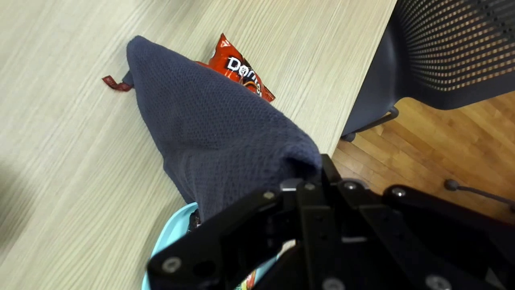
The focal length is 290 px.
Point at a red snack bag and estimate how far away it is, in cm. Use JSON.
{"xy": [227, 63], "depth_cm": 42.2}
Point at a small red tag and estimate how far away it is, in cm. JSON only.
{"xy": [122, 87], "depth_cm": 43.0}
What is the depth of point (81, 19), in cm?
42.1
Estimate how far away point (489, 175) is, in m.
1.678
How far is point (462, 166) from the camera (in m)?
1.611
